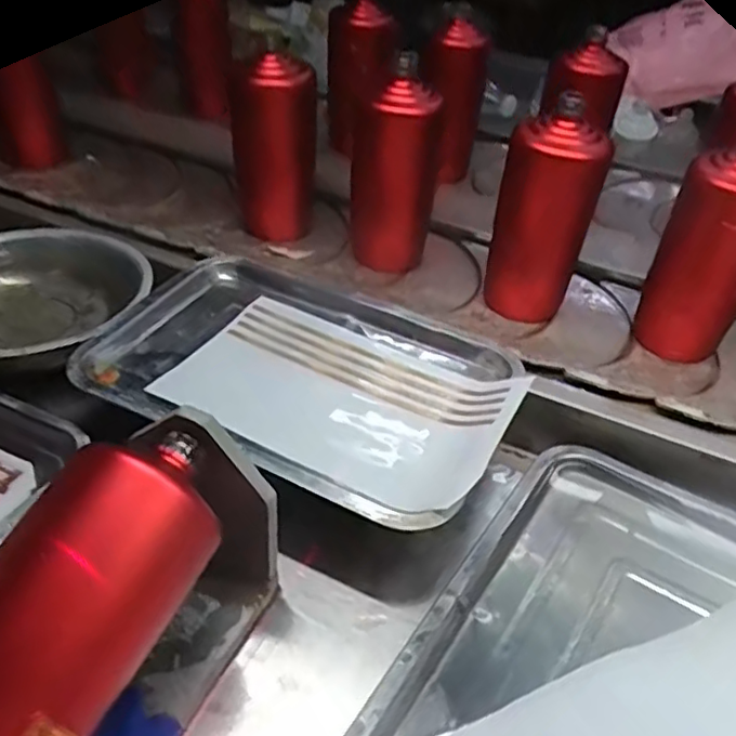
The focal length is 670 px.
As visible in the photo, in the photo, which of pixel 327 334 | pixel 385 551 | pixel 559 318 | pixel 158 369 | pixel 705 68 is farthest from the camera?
pixel 705 68

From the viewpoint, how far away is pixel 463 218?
808mm

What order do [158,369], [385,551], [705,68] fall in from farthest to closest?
[705,68] > [158,369] > [385,551]

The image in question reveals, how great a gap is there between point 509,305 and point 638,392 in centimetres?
14.6

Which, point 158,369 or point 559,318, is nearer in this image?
point 158,369

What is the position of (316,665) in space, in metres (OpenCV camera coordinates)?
(-0.030, 0.175, 0.396)

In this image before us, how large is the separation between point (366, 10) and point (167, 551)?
2.679 ft

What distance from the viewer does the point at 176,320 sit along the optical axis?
0.559 metres

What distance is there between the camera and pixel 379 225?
694 mm

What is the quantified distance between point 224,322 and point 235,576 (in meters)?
0.224

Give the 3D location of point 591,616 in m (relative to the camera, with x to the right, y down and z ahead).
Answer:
(0.145, 0.162, 0.437)

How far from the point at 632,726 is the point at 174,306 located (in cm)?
45.0

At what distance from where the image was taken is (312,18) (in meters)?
1.345

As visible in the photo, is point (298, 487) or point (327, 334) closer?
point (298, 487)

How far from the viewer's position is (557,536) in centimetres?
47.8

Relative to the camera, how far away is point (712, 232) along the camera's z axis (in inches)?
21.49

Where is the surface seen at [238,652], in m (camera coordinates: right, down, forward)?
(-0.076, 0.167, 0.395)

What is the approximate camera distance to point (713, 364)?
24.37 inches

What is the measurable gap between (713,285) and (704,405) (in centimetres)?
10.2

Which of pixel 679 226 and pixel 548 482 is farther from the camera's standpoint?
pixel 679 226

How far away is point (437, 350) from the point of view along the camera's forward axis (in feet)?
1.830

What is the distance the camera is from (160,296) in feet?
1.876

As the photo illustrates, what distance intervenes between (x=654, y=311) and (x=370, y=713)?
1.439 ft
